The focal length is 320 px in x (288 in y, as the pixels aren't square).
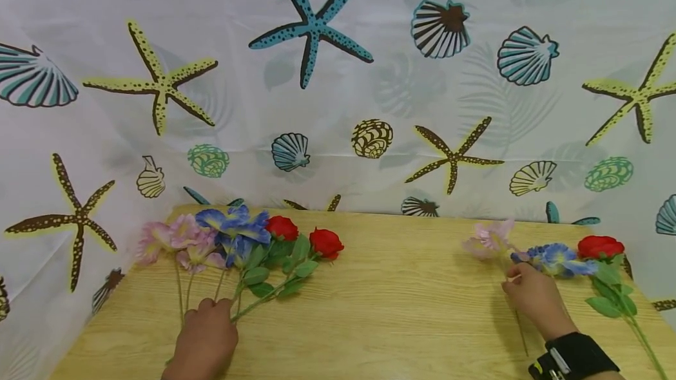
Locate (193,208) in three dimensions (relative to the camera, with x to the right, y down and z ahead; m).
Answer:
(-0.352, 0.051, 0.802)

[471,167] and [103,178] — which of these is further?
[471,167]

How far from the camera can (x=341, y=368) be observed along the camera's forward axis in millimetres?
495

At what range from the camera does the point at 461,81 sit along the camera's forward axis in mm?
550

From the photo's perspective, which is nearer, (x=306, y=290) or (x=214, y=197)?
(x=306, y=290)

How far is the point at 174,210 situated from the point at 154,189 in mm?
110

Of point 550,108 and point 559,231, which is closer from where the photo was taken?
point 550,108

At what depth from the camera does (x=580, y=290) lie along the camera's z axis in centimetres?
61.0

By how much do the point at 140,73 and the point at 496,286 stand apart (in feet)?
2.502

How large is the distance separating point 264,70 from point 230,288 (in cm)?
44.5

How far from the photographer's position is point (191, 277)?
2.028ft

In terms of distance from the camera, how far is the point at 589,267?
604 millimetres

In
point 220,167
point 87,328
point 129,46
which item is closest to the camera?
point 129,46

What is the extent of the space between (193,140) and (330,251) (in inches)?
14.55

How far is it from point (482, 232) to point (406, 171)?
20.8 centimetres

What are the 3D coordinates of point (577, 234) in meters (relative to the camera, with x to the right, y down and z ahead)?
(0.551, 0.114, 0.730)

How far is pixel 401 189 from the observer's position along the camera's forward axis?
732 millimetres

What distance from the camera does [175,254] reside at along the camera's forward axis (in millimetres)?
659

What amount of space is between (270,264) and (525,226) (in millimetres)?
601

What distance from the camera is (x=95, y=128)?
53.9 centimetres

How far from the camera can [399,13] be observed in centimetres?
48.3

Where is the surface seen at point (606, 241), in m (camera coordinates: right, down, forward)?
(0.534, 0.115, 0.630)

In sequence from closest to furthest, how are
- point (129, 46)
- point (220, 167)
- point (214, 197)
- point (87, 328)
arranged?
point (129, 46)
point (87, 328)
point (220, 167)
point (214, 197)
